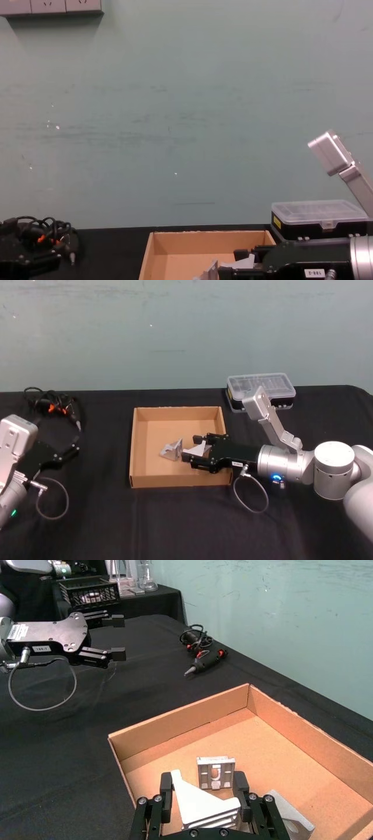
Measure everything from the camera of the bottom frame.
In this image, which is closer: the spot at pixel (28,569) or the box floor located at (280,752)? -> The box floor located at (280,752).
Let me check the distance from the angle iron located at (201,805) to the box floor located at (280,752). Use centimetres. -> 16.9 cm.
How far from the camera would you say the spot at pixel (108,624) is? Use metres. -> 0.359 m.
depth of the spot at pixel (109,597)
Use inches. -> 40.8 in.
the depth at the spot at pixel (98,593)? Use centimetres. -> 100.7 cm.
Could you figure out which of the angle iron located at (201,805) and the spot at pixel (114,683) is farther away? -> The spot at pixel (114,683).
